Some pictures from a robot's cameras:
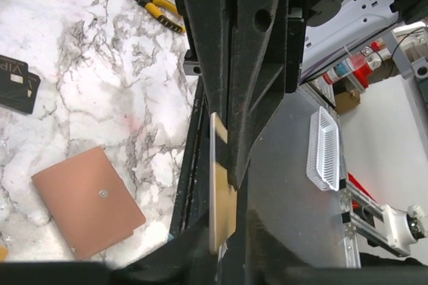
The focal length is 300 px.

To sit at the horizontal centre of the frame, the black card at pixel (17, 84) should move right.
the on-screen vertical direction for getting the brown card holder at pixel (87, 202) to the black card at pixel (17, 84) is up
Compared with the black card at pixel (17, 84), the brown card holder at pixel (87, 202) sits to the right in the photo.
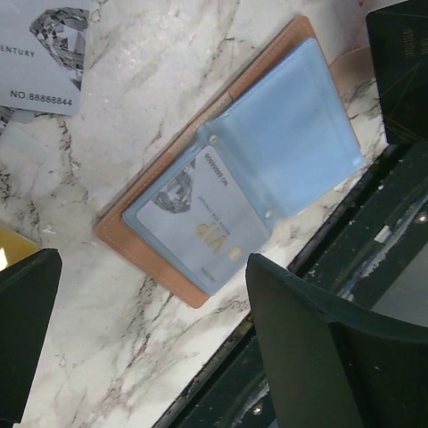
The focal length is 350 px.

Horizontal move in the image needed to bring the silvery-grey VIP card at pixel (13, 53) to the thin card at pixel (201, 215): right.
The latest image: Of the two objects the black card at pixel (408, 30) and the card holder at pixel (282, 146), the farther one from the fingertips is the black card.
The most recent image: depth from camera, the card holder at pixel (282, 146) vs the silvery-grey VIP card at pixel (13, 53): farther
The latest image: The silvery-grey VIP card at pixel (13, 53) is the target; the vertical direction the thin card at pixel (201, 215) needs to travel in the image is up.
